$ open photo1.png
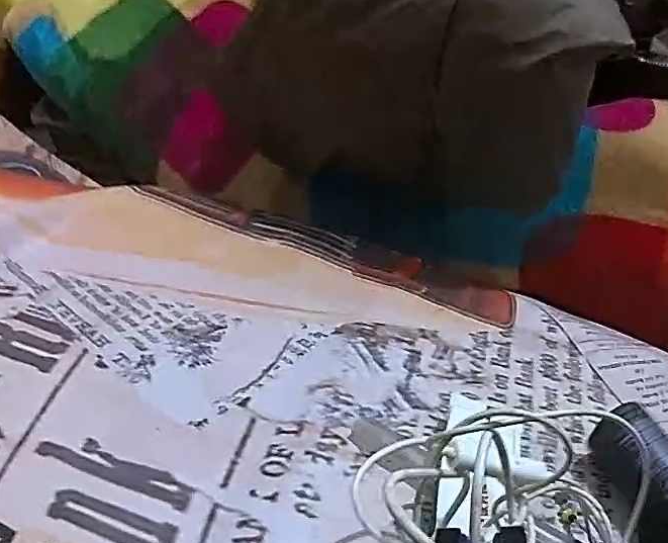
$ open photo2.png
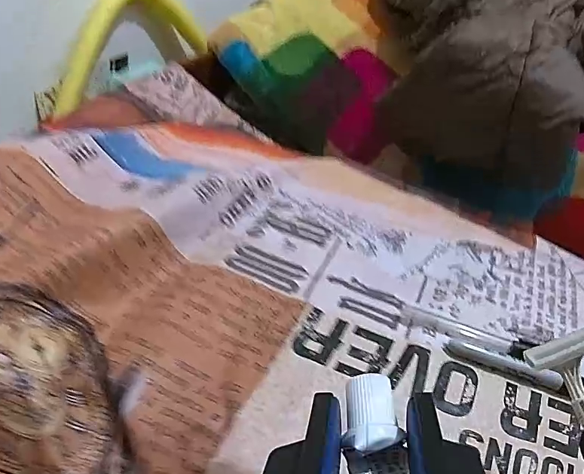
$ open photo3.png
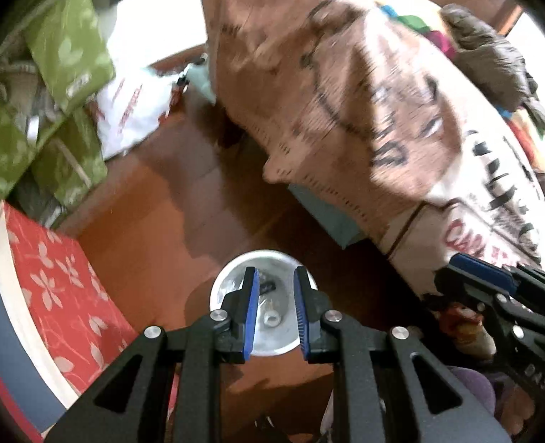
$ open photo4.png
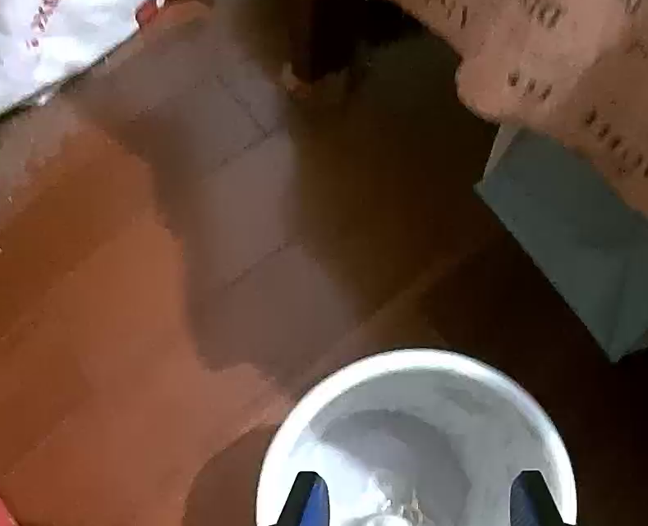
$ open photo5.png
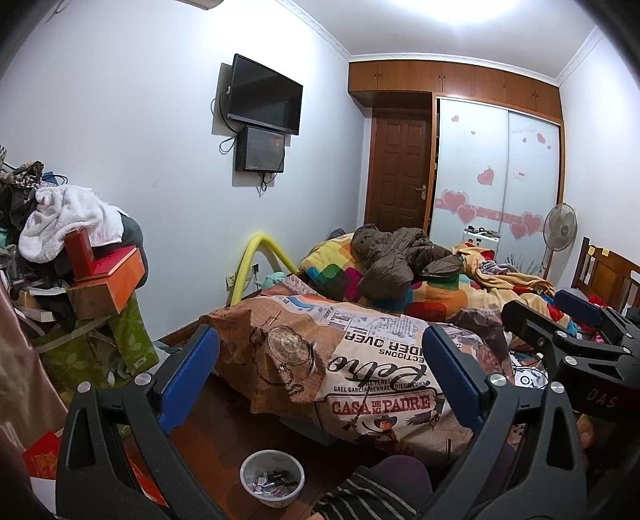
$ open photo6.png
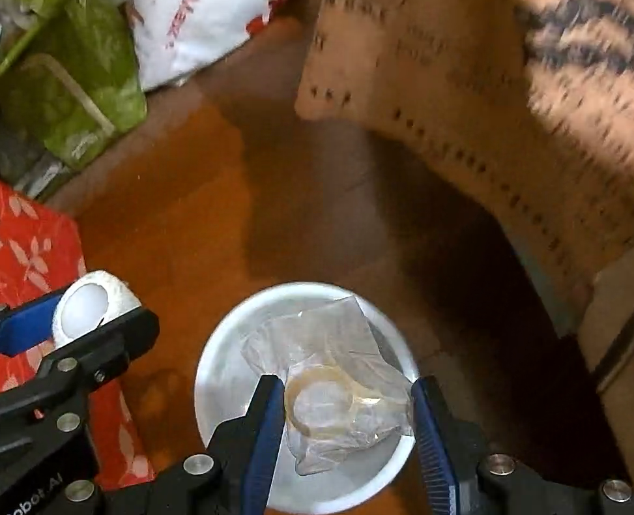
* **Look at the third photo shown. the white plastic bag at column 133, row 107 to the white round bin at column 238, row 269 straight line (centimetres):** 57.4
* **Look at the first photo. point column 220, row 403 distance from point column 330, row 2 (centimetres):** 18.6
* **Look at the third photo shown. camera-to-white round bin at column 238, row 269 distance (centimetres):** 38.3
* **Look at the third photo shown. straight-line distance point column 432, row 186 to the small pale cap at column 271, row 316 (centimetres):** 43.4
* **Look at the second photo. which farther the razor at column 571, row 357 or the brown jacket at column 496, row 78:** brown jacket
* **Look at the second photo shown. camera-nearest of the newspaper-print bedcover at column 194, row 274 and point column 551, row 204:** newspaper-print bedcover at column 194, row 274
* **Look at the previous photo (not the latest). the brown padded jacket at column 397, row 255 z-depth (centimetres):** 95.0
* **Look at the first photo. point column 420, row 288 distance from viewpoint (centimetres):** 27.8
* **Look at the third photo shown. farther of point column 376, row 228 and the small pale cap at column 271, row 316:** small pale cap at column 271, row 316
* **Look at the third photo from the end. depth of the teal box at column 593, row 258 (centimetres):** 42.4
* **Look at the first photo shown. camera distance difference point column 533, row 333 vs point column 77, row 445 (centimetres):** 7.3
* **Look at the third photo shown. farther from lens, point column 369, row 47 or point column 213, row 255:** point column 213, row 255
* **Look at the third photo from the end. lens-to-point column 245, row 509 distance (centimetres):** 40.4
